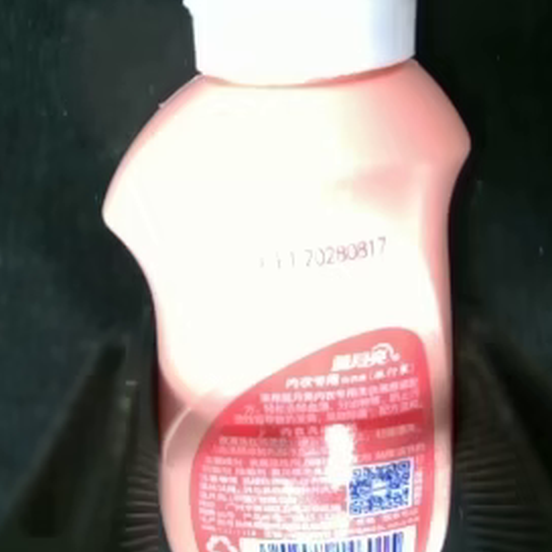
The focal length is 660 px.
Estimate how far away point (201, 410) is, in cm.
9.8
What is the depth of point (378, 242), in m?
0.09
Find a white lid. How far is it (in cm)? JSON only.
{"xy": [281, 35], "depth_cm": 8.0}
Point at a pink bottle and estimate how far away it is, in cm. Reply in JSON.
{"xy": [285, 181], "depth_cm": 8.3}
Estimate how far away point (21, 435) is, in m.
0.13
